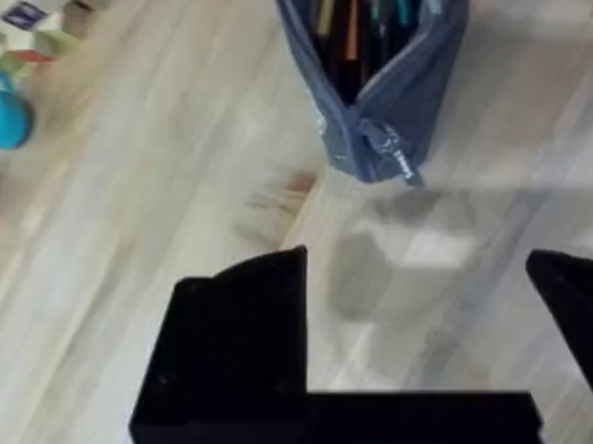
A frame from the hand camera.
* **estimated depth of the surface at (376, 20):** 0.35 m
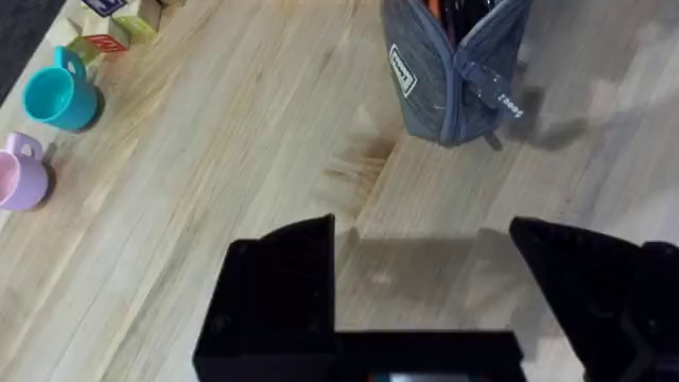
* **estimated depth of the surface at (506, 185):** 0.31 m
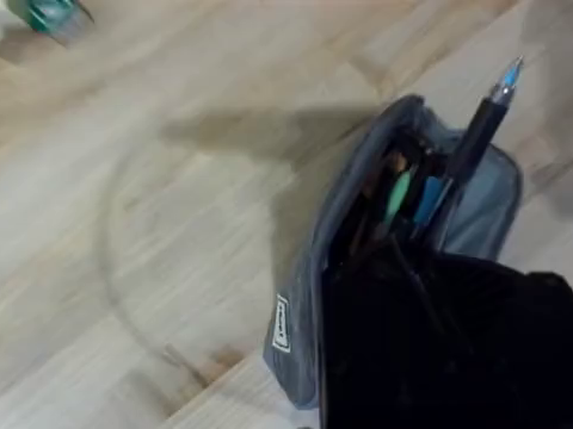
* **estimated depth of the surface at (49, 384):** 0.33 m
